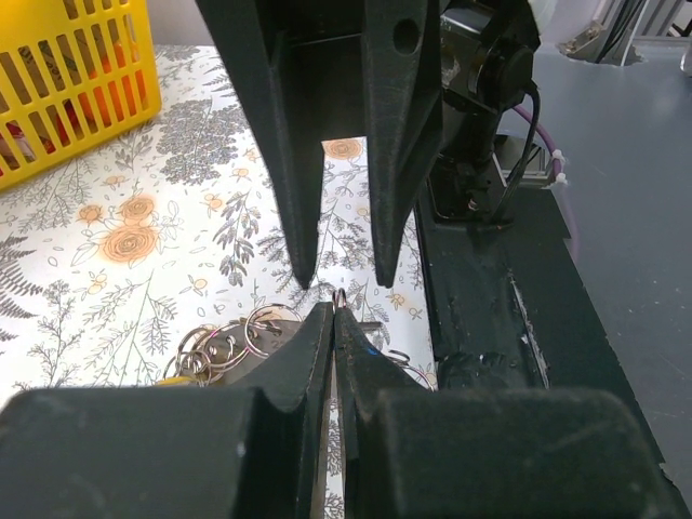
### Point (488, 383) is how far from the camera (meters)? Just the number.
0.273

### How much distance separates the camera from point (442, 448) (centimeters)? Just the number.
3.1

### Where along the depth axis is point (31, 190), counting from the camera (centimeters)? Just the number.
37.8

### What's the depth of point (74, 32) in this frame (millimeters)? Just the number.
341

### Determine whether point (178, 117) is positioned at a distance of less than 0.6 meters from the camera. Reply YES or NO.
YES.

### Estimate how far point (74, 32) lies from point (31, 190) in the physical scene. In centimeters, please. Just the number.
14.2

